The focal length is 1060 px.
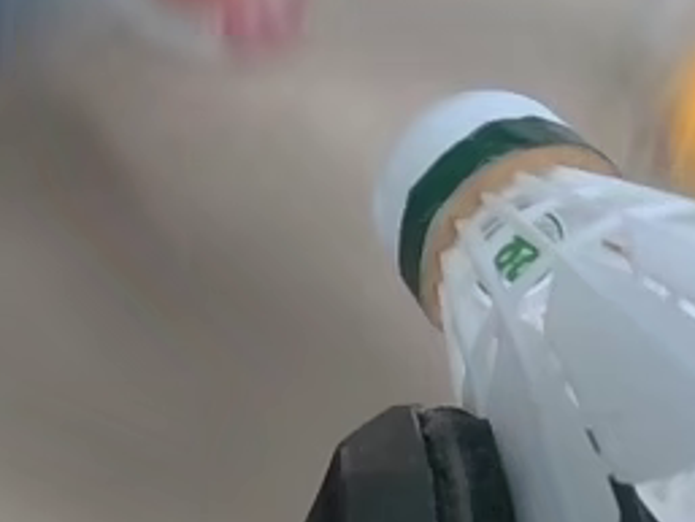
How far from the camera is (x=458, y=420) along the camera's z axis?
0.263 feet

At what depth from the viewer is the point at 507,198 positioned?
108mm

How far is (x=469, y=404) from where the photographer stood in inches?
3.47

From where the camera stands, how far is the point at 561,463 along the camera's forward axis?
0.074m

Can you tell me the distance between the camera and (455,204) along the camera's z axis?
0.364 feet

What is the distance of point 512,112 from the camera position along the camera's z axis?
12.1cm
